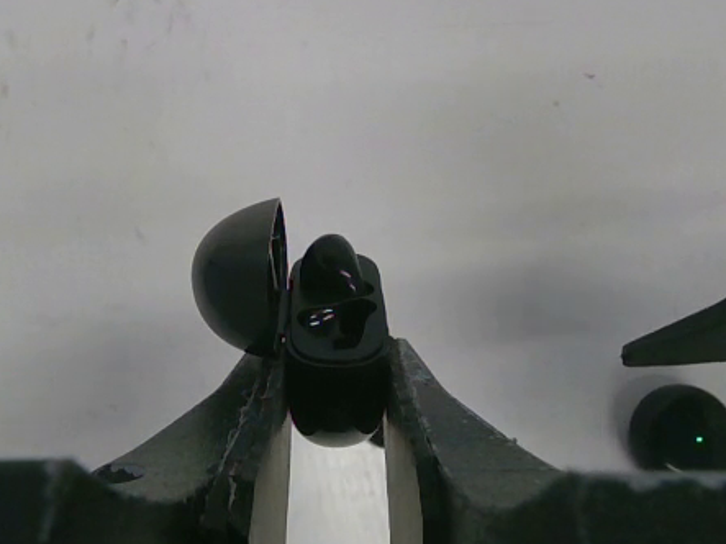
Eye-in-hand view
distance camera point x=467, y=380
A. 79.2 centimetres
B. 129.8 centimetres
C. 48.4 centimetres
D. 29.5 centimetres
D.
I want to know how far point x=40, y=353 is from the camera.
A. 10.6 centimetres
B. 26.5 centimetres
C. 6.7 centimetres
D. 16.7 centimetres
B.
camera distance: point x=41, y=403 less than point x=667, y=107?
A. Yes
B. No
A.
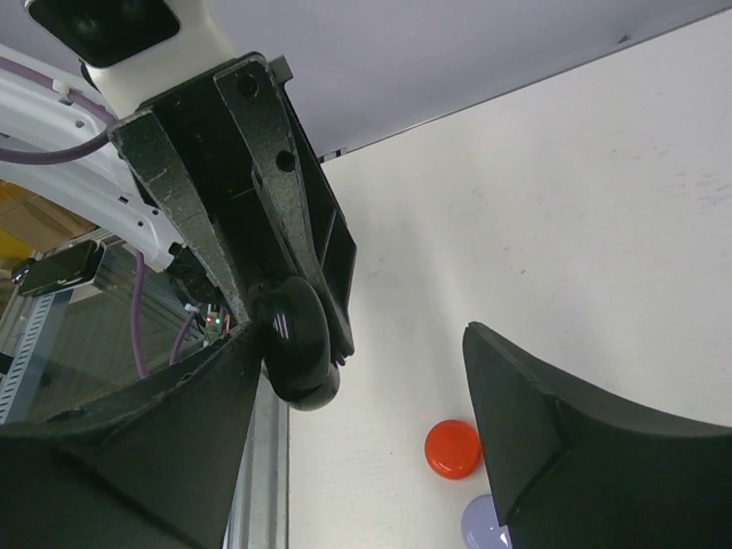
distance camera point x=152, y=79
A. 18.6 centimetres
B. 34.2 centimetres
A.
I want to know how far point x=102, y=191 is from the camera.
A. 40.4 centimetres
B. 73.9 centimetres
A.
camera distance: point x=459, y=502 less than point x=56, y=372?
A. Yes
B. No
A.
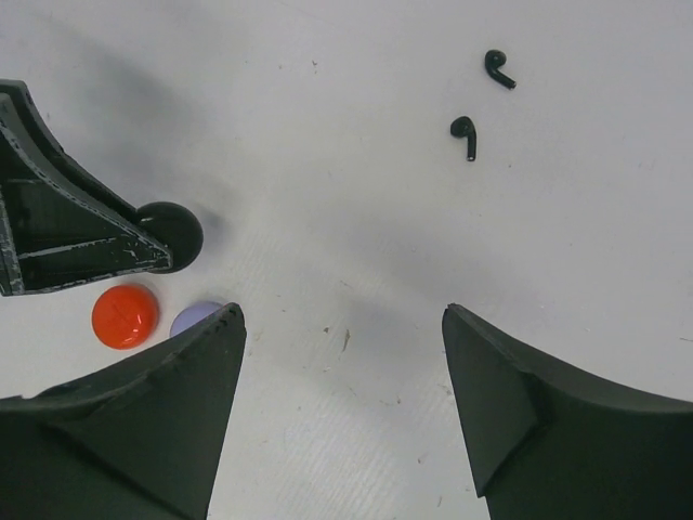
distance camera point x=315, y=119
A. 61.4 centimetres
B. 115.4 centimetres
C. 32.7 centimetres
C.
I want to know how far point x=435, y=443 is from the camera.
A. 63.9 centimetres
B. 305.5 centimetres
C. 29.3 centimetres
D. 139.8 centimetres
C.
